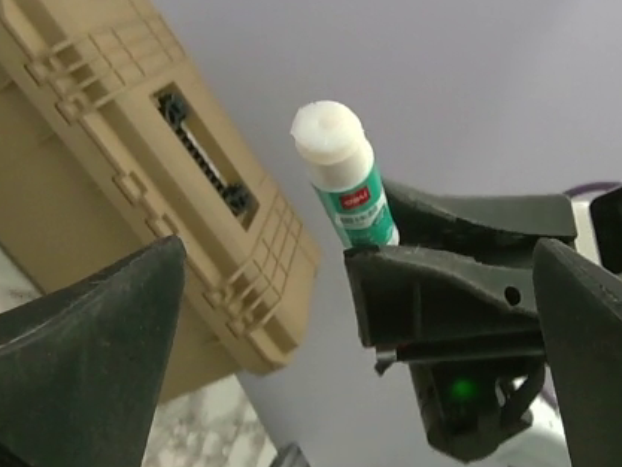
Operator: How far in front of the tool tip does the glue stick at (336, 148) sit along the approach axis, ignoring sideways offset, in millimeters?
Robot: around 18 millimeters
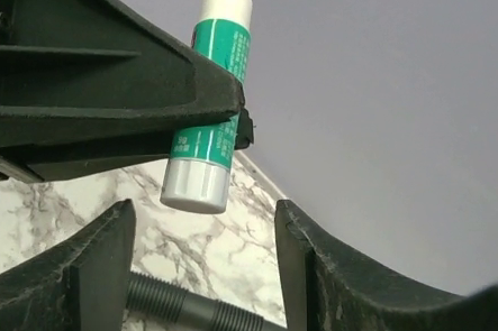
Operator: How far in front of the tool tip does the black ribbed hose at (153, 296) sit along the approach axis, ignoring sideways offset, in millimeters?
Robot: around 126 millimeters
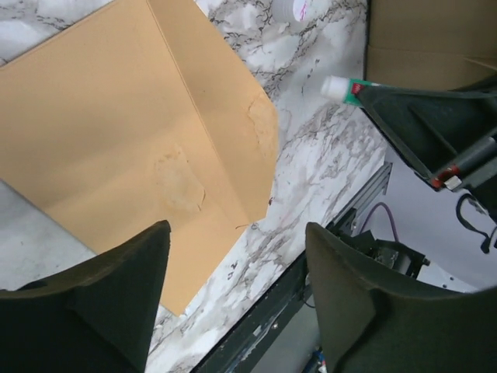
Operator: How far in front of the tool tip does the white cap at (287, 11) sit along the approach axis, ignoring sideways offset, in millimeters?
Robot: around 174 millimeters
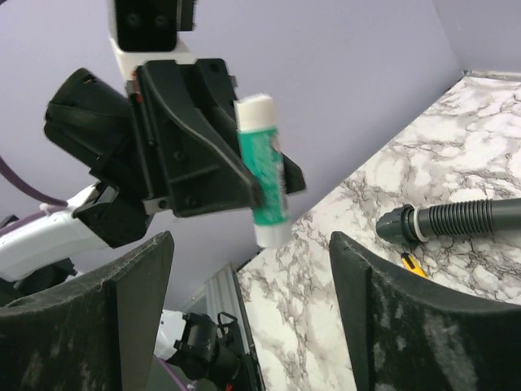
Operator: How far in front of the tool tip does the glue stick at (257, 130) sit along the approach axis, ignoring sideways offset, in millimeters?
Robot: around 36 millimeters
